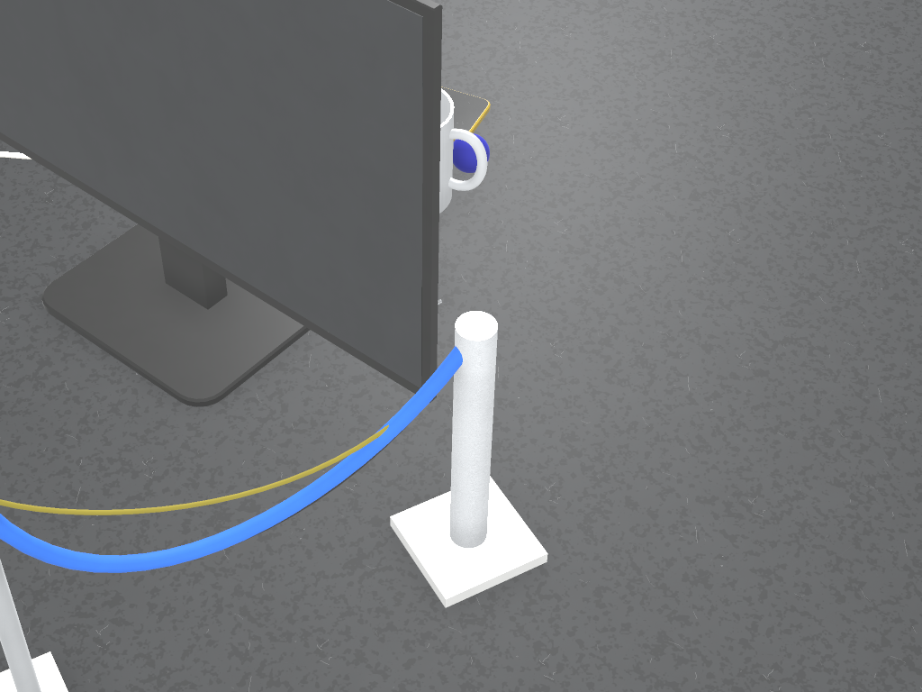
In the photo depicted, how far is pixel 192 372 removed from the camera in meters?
1.36

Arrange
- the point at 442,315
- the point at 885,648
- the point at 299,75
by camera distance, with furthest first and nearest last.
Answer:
the point at 442,315
the point at 885,648
the point at 299,75

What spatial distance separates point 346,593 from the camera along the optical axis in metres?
1.21

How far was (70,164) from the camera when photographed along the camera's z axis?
1404 millimetres

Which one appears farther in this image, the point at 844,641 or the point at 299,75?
the point at 844,641

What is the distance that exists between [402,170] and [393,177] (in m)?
0.01

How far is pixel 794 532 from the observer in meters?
1.26

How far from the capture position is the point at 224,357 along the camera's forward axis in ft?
4.50

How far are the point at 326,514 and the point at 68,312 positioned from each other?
32.9cm

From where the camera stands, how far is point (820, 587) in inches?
48.12

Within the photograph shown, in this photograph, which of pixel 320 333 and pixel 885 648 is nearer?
pixel 885 648

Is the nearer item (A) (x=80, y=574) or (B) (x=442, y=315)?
(A) (x=80, y=574)

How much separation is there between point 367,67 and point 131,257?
48.4 cm

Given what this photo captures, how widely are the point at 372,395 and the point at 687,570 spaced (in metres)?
0.32

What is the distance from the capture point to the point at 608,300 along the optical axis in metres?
1.45

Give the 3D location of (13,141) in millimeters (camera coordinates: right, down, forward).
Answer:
(-416, -191, 1450)

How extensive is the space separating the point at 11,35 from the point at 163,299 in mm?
265

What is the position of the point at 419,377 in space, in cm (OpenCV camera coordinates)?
(-3.3, 2.5, 123.0)

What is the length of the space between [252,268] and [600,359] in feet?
1.05

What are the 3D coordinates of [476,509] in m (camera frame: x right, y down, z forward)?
(0.012, 0.125, 1.190)

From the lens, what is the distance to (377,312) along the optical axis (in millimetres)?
1216

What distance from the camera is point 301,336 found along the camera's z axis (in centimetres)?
140.1

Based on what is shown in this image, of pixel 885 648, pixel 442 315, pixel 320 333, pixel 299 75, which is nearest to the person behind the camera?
pixel 299 75
